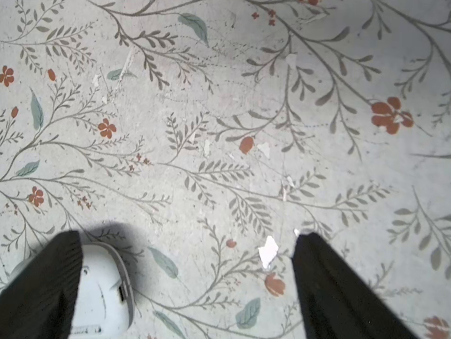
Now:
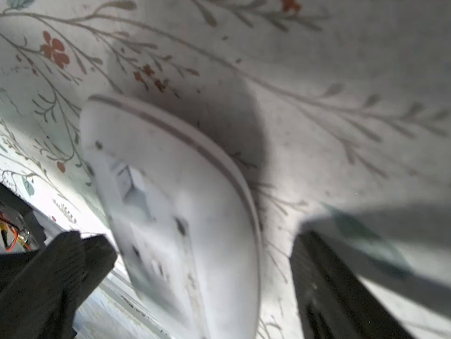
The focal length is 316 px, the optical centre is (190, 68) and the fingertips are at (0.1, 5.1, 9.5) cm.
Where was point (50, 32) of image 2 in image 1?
[37, 187]
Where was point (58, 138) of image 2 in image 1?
[13, 263]
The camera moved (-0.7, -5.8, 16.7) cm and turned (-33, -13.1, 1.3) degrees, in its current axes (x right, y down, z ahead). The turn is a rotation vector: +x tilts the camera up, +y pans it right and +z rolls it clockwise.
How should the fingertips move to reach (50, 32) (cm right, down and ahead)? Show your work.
Same point in image 1: (37, 187)
Lens distortion: small
Without the rotation = (37, 187) rotated by (33, 13.1, -1.3) degrees = (125, -1)
Shift in x = 125 - 50 = 75 px
Pixels from centre = 125 - 190 = -65 px
Depth = (focal length * move right - pixels from centre * move ahead) / shift = (316 * (-0.7) - (-65) * 16.7) / 75 = (-221.2 - (-1085.5)) / 75 = 864.3 / 75 = 11.5 cm
Right of the camera = (x - centre x) * depth / focal length = (50 - 190) * 11.5 / 316 = -5.1 cm
Down from the camera = (y - centre y) * depth / focal length = (32 - 68) * 11.5 / 316 = -1.3 cm
Offset = (right, down, depth) - fingertips = (-5.1, -1.3, 11.5) - (0.1, 5.1, 9.5) = (-5.2, -6.4, 2.0) cm
Between the fingers? no
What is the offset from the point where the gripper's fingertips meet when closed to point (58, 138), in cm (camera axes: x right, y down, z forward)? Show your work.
Same point in image 1: (13, 263)
Lens distortion: small, but non-square pixels can throw off triangulation
Depth ≈ 16.9 cm
Right of the camera ≈ -7.0 cm
Down from the camera ≈ 3.5 cm
Offset = (right, down, depth) - fingertips = (-7.0, 3.5, 16.9) - (0.1, 5.1, 9.5) = (-7.1, -1.6, 7.4) cm
Between the fingers? no
